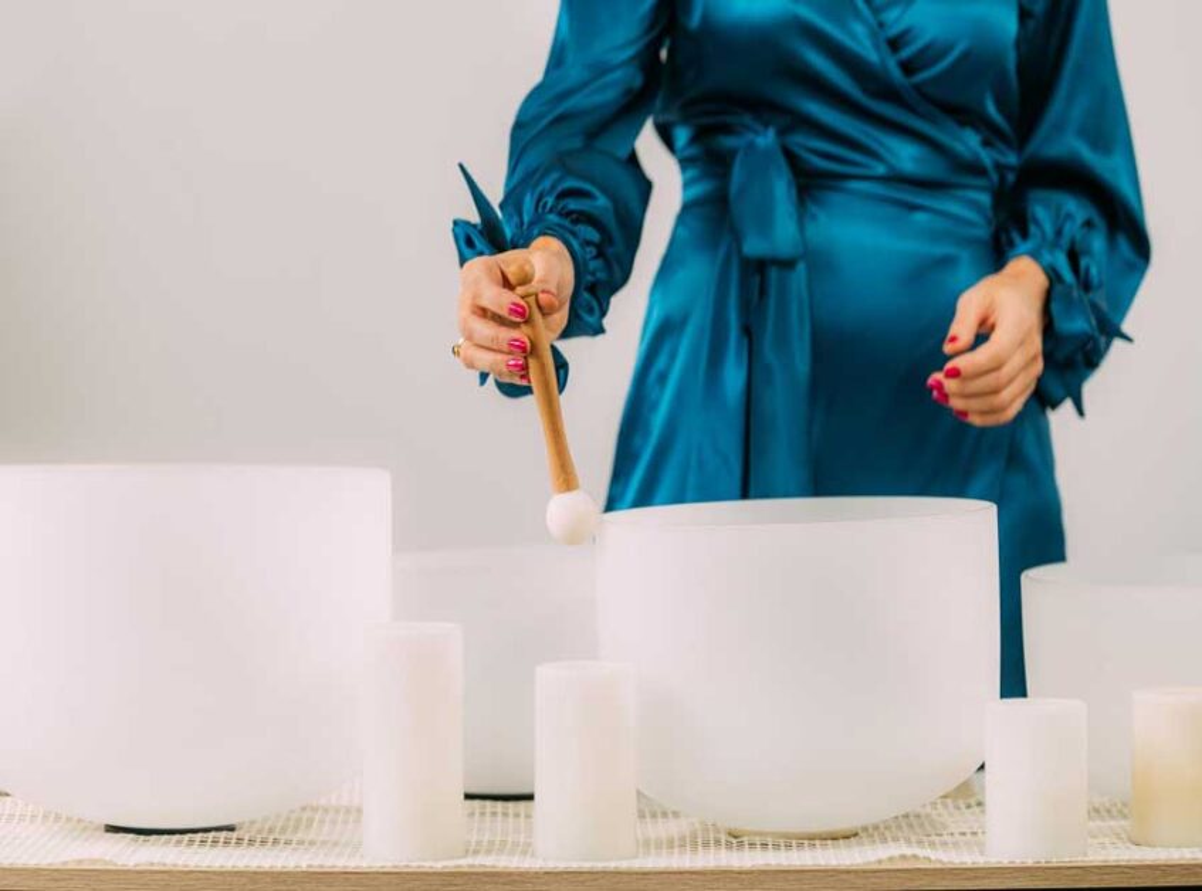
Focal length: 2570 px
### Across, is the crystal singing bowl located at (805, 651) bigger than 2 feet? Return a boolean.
false

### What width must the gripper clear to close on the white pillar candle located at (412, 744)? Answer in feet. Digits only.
0.2

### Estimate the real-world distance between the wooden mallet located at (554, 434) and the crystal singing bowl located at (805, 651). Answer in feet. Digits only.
0.9

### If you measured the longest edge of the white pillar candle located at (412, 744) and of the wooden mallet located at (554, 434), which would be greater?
wooden mallet

